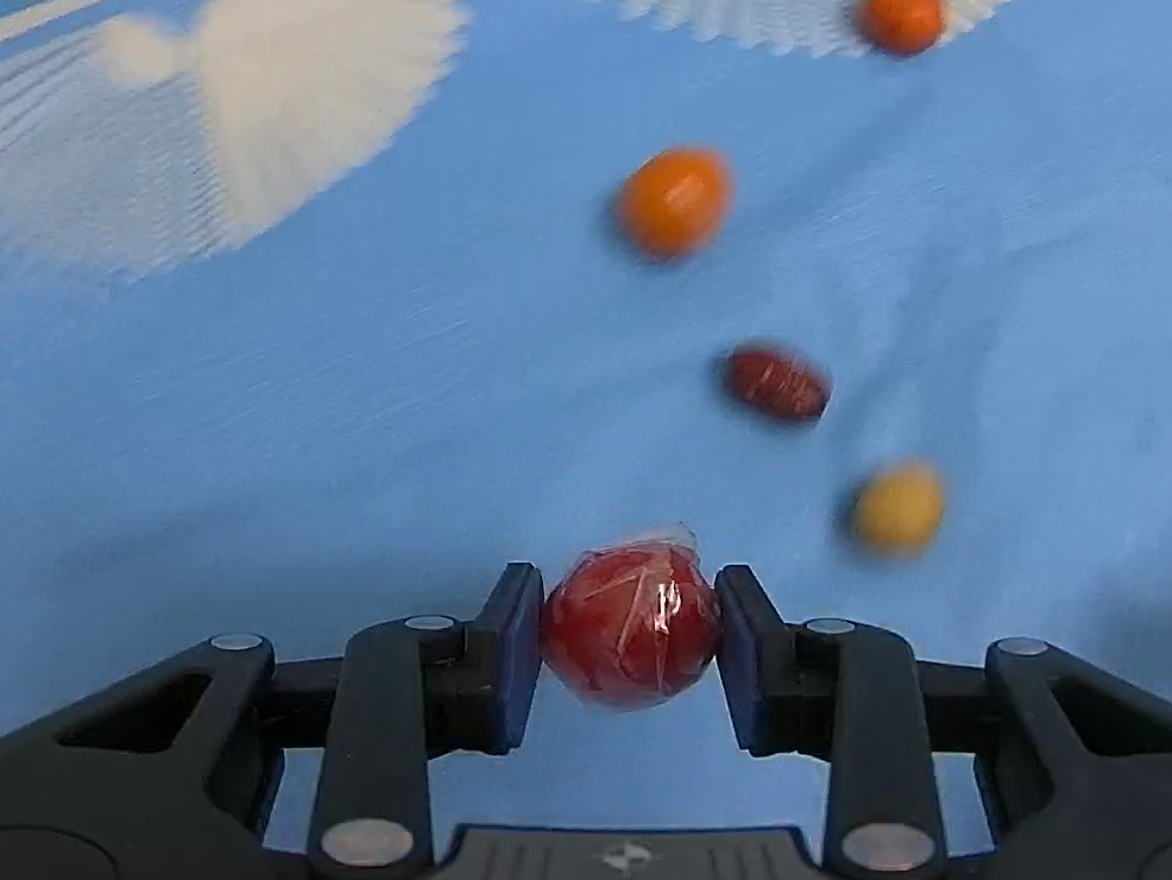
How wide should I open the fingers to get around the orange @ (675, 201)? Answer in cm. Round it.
4 centimeters
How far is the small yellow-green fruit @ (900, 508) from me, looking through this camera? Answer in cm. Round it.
24 centimeters
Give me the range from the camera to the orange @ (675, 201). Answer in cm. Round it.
28 centimeters
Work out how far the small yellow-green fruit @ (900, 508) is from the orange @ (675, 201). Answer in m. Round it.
0.12 meters
